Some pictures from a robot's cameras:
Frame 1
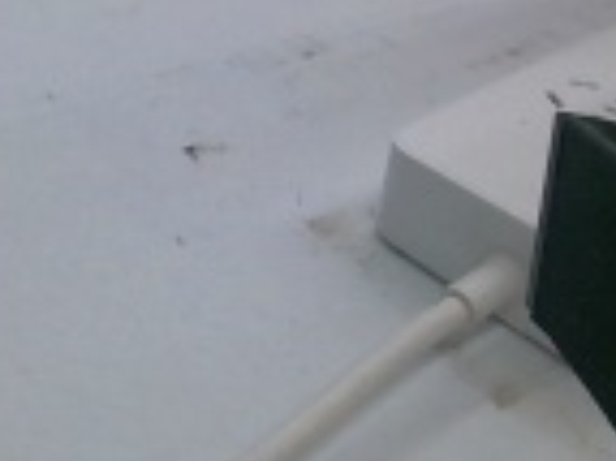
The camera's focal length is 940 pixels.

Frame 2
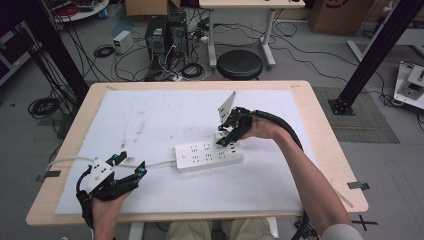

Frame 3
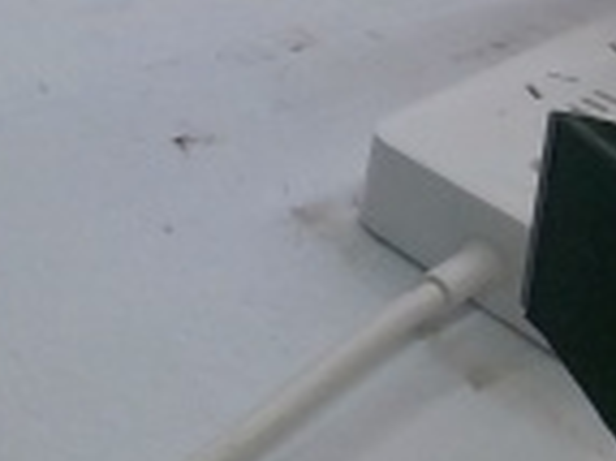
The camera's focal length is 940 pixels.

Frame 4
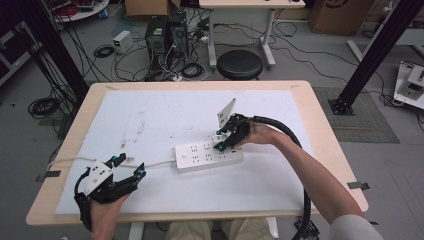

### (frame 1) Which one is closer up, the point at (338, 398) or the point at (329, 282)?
The point at (338, 398).

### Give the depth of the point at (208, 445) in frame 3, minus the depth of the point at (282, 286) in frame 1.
-49 mm.

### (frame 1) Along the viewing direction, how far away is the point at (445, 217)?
233 mm.

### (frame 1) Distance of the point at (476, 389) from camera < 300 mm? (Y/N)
Y.

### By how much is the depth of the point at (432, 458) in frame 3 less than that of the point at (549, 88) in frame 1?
65 mm.

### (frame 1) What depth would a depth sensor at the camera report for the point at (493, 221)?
223 mm.

